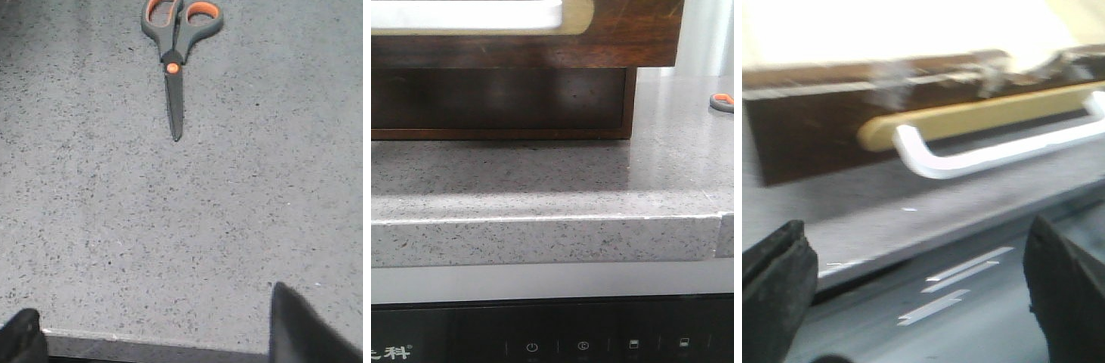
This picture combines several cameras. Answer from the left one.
wrist cam: the scissors at [173, 55] above or below the jaws' center line, how far
Measure in metres.
0.056 m up
Estimate the left/right move needed to align the gripper with the scissors at [173, 55]. Measure in metres.
0.014 m to the right
how much further does the gripper need to advance to be level with the scissors at [173, 55]
Measure in metres.
Approx. 0.336 m
